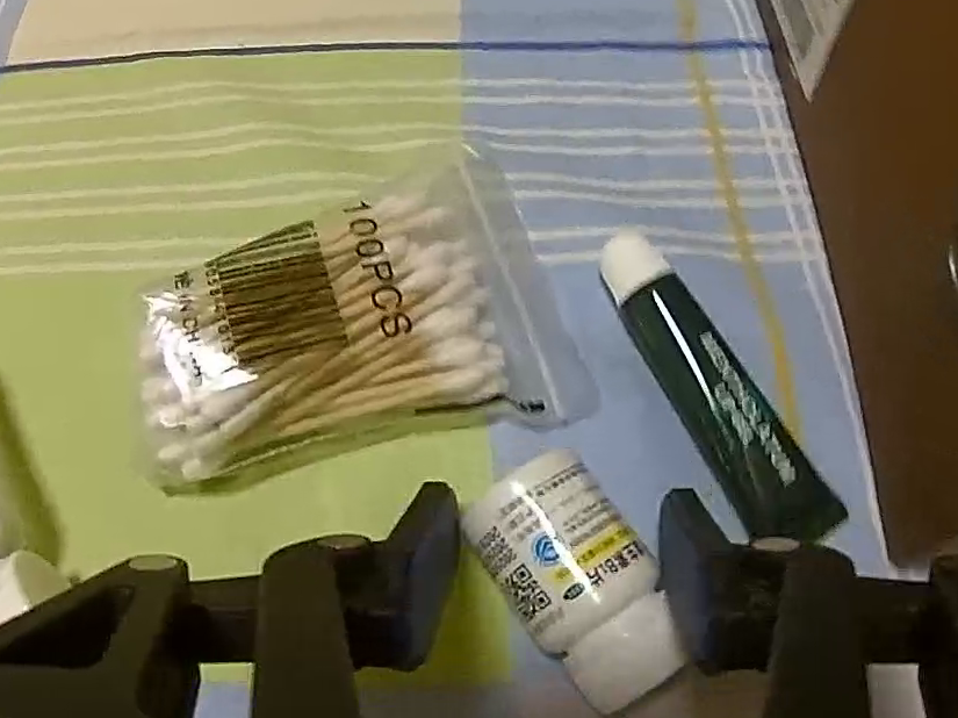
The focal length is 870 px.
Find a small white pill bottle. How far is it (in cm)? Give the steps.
Location: (546, 532)
Edge pixels: (522, 621), (640, 541)
Span in the image = √((640 - 522)² + (621 - 541)²) = 143 px
Physical span ≈ 2.6 cm
Depth = focal length × physical span / span in the image = 870 × 2.6 / 143 = 15.8 cm
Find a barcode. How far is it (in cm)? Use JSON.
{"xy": [275, 296], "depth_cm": 16.9}
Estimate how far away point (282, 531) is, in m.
0.170
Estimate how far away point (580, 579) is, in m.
0.146
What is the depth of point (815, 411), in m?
0.199
